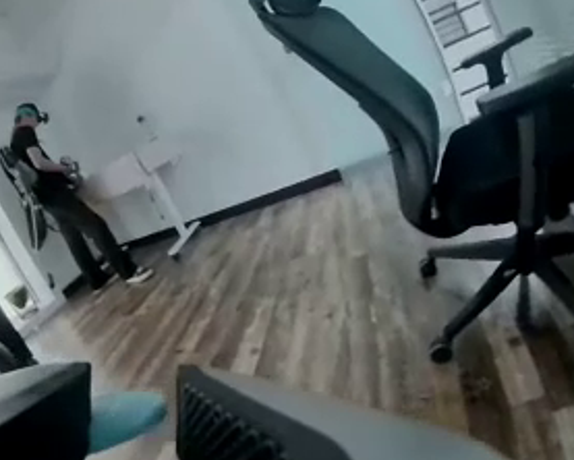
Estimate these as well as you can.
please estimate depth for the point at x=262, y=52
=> 82.5 in
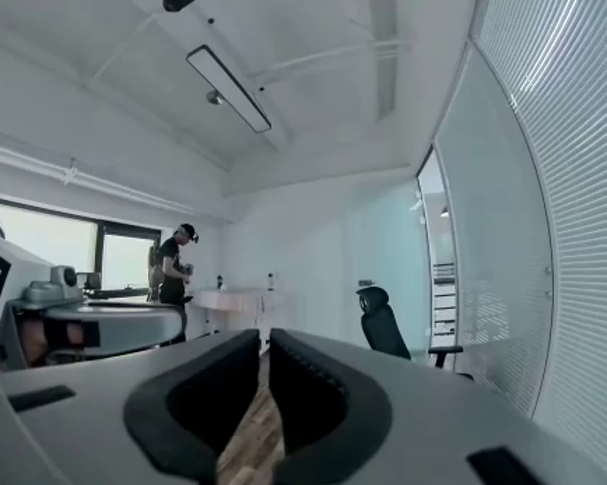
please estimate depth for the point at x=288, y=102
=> 100.6 in
